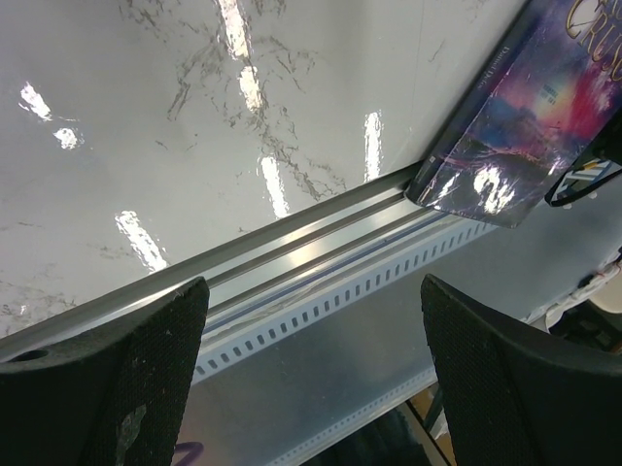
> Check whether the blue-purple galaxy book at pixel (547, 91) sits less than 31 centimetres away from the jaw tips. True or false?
True
